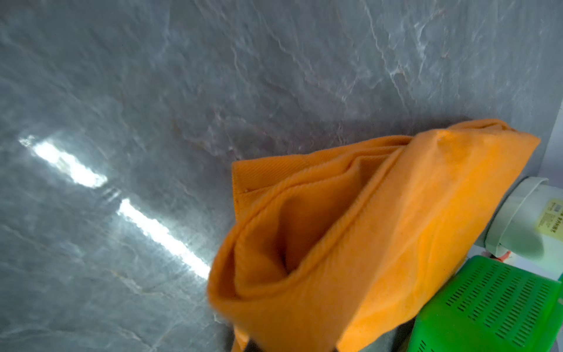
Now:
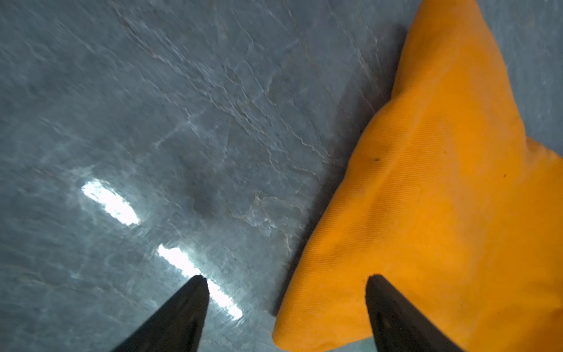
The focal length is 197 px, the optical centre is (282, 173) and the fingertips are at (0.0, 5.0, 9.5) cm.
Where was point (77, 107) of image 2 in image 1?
out of view
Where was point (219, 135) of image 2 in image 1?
[155, 5]
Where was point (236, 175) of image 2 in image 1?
[186, 77]
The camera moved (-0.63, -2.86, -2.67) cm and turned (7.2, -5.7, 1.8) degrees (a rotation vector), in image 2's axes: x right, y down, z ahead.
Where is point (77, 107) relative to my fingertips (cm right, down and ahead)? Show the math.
In image 1: out of view, so can't triangulate
Depth by eye: about 9.0 cm
Right of the camera: about -9.4 cm
Down from the camera: about -2.8 cm
From the fingertips = (right, down, depth) - fingertips = (-9.4, -2.8, 9.0) - (0.0, 5.0, 9.5) = (-9.4, -7.8, -0.5) cm
Is that point where the fingertips would close? no
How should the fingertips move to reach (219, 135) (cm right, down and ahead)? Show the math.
In image 1: (155, 5)
Lens distortion: small
Corrected for the turn = (155, 5) rotated by (-7.2, 5.7, -1.8) degrees = (186, 54)
Disparity in y = 54 - 135 = -81 px
Pixels from centre = 54 - 173 = -119 px
Depth = (focal length * move down - pixels from centre * move ahead) / disparity = (197 * (-2.86) - (-119) * (-2.67)) / (-81) = (-563.42 - 317.73) / (-81) = -881.15 / (-81) = 10.9 cm
Right of the camera = (x - centre x) * depth / focal length = (219 - 282) * 10.9 / 197 = -3.5 cm
Down from the camera = (y - centre y) * depth / focal length = (135 - 173) * 10.9 / 197 = -2.1 cm
From the fingertips = (right, down, depth) - fingertips = (-3.5, -2.1, 10.9) - (0.0, 5.0, 9.5) = (-3.5, -7.1, 1.4) cm
Is that point where the fingertips would close? no
